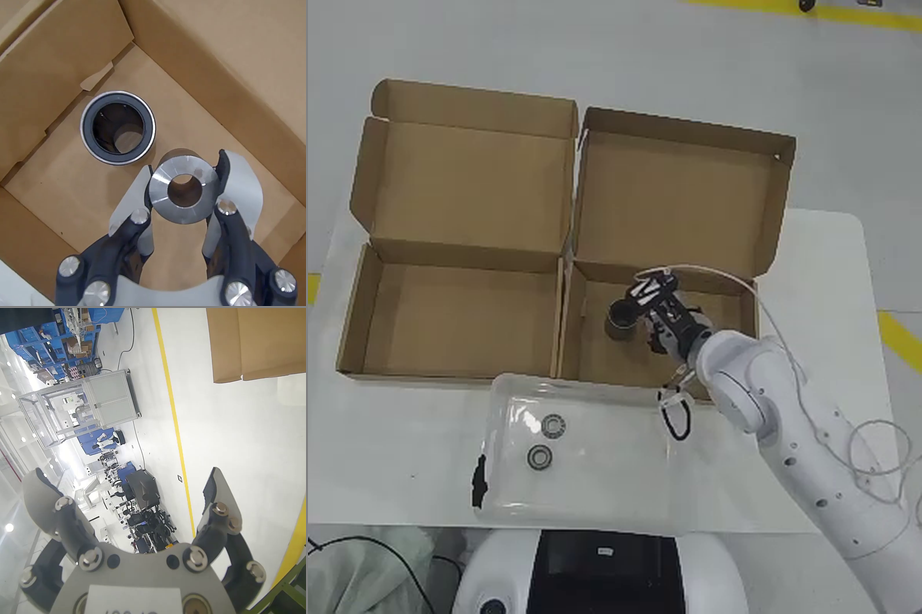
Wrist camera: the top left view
Q1. Find the real distance, not the image one, between the box @ <246, 65> and the steel bushing @ <160, 186>. Use a full sentence.
A1. A straight line from the box @ <246, 65> to the steel bushing @ <160, 186> would be 10.5 centimeters long.

Q2. Before I do anything, I need to know how wide the black-rimmed bearing @ <87, 129> is. Use a full sentence.
A2. In reality, the black-rimmed bearing @ <87, 129> is 5.0 centimeters wide.

Q3. Is the steel bushing @ <160, 186> nearer to the camera than the box @ <246, 65>, or the other way round? Use a full sentence.
A3. Of the two, the box @ <246, 65> and the steel bushing @ <160, 186>, the one nearest the camera is the steel bushing.

